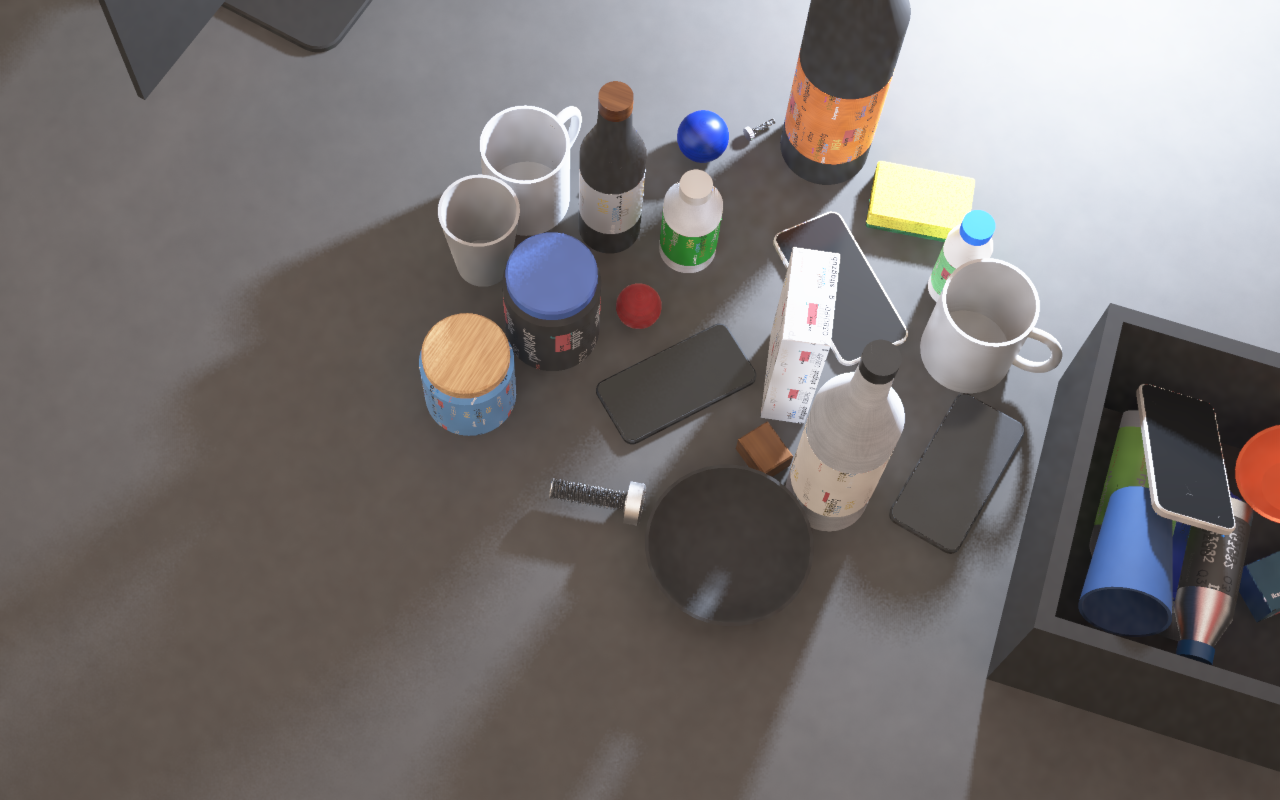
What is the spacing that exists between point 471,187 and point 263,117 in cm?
26.3

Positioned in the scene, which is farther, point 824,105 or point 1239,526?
point 824,105

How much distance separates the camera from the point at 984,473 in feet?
5.28

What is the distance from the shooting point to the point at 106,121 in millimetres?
1723

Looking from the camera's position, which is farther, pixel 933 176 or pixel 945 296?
pixel 933 176

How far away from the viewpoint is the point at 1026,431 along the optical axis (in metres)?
1.64

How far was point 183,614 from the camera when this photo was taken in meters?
1.54

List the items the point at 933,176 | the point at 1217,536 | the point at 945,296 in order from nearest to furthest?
the point at 1217,536 → the point at 945,296 → the point at 933,176

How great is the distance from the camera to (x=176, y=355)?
1.63 metres

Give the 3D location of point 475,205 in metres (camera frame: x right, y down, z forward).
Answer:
(-0.153, -0.181, 1.635)

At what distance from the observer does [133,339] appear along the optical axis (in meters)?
1.63

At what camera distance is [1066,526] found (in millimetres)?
1419

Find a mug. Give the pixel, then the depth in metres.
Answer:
[532, 156], 1.710 metres

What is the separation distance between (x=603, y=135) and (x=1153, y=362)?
1.708 ft

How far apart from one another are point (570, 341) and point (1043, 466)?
0.44 metres

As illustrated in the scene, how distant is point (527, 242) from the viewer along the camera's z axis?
155.2 cm

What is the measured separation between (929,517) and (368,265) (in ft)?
1.89

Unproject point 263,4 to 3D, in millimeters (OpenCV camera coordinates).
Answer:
(-380, -399, 1770)
